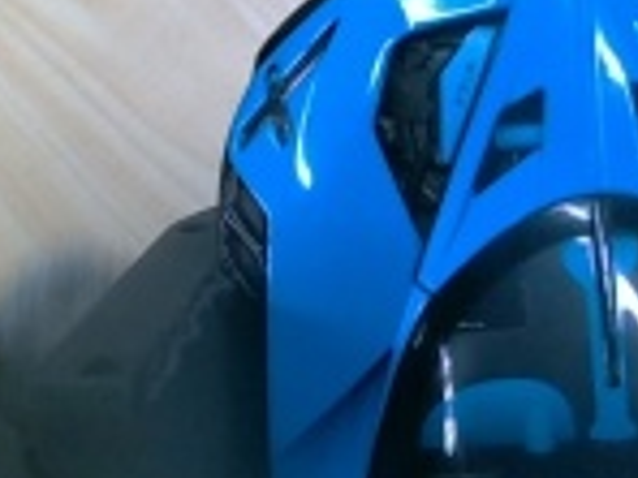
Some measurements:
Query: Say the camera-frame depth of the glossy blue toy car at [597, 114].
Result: 2.7 inches or so.
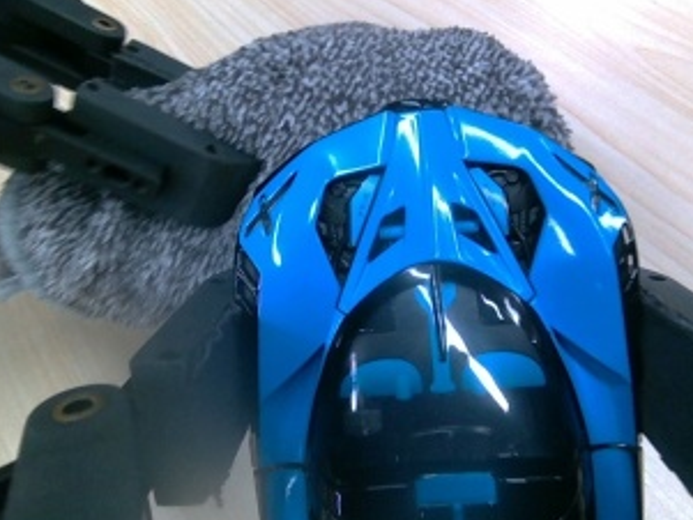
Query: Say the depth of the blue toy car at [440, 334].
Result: 2.6 inches or so.
